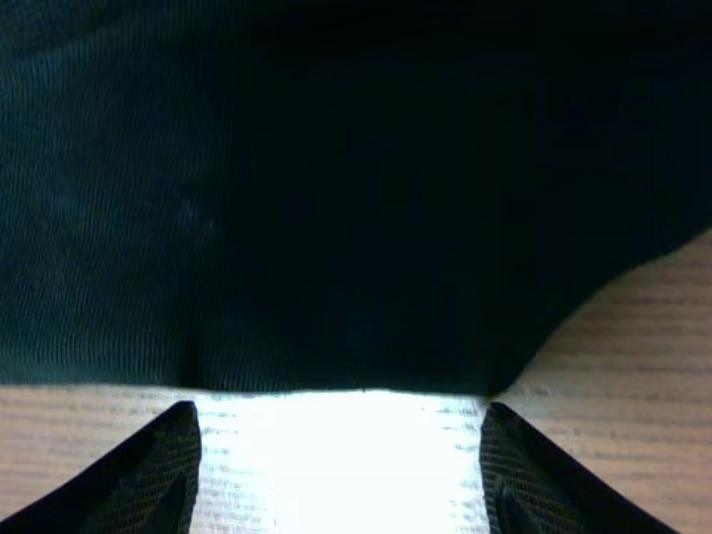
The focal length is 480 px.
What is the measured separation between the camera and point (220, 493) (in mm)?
119

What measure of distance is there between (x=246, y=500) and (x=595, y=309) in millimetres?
92

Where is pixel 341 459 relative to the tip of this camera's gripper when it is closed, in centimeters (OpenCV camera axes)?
(0.0, 1.0, 1.7)

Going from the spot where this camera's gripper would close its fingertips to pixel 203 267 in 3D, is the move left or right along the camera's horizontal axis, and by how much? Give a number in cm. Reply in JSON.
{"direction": "left", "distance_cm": 2.7}

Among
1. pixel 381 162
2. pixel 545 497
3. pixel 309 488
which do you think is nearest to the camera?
pixel 545 497

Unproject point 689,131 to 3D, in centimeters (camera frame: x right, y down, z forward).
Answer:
(5.6, -2.3, 8.3)

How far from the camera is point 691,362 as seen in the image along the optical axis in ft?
0.321

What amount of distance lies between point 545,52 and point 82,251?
9.5cm

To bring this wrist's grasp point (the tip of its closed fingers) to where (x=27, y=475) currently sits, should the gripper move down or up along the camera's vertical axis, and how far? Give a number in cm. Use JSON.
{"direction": "down", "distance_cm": 2.0}

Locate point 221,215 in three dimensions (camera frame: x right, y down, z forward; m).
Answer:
(-0.026, -0.010, 0.093)

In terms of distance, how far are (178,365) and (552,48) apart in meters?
0.094

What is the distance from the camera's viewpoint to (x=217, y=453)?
115mm

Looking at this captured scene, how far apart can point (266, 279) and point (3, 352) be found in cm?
6.2

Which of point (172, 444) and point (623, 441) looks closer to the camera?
point (172, 444)

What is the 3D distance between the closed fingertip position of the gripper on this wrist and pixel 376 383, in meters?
0.014

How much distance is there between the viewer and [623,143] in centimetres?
8.4

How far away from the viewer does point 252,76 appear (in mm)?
85

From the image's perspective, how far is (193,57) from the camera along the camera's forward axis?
8.4cm

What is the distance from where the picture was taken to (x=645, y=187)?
86mm

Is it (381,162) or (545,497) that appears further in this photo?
(381,162)

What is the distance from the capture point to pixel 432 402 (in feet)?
0.343

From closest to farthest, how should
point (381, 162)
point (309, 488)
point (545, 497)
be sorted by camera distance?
point (545, 497) < point (381, 162) < point (309, 488)

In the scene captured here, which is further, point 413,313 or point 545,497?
point 413,313

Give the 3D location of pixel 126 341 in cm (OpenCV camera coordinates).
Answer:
(-4.8, 1.6, 10.0)

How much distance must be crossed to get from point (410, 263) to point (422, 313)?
0.035 feet

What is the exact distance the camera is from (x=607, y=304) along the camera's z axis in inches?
3.75
